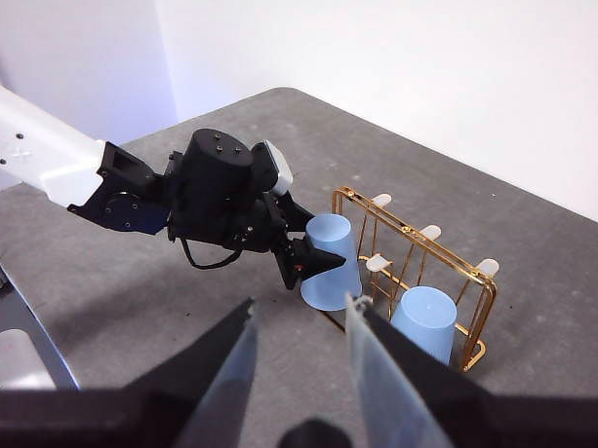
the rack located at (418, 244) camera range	48 cm
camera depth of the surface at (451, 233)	74 cm
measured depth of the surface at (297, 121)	103 cm
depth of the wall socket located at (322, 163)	not found
